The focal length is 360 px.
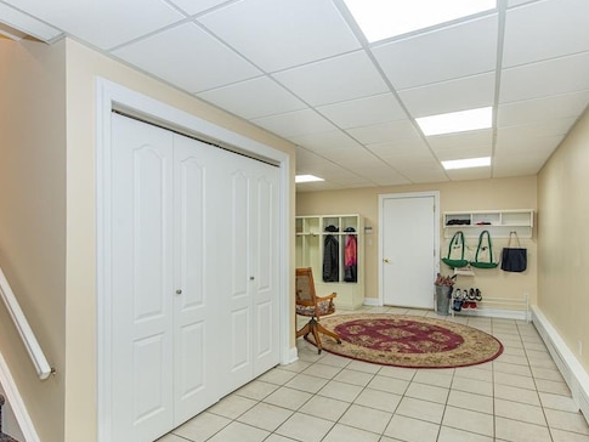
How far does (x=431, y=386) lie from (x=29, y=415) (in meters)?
3.12

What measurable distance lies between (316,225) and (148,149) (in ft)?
18.0

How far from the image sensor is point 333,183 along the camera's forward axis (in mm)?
7023

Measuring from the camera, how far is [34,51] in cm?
211

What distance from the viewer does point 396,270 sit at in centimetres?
714

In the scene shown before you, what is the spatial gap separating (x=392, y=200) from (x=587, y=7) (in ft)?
18.5

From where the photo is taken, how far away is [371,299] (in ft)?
24.1

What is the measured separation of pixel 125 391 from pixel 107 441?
271 mm

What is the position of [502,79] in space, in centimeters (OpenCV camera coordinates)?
(139, -95, 245)

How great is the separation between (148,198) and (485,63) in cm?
229

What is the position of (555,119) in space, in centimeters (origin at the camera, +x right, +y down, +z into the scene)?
(233, -90, 326)

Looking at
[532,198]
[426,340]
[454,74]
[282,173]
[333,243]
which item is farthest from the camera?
[333,243]

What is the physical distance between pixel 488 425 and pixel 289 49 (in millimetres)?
2952

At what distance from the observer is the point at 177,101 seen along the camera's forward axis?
2.64 metres

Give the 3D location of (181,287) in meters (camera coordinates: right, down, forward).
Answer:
(-0.83, 0.49, 2.69)

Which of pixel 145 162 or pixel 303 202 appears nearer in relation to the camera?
pixel 145 162

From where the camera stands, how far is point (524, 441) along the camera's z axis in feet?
8.08

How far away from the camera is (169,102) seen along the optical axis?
8.43ft

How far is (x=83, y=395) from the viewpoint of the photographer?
200 cm

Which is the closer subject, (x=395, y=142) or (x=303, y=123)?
(x=303, y=123)

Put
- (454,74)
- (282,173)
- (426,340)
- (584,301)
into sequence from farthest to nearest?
1. (426,340)
2. (282,173)
3. (584,301)
4. (454,74)

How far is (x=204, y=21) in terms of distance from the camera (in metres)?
1.79

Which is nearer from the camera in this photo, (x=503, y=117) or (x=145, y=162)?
(x=145, y=162)
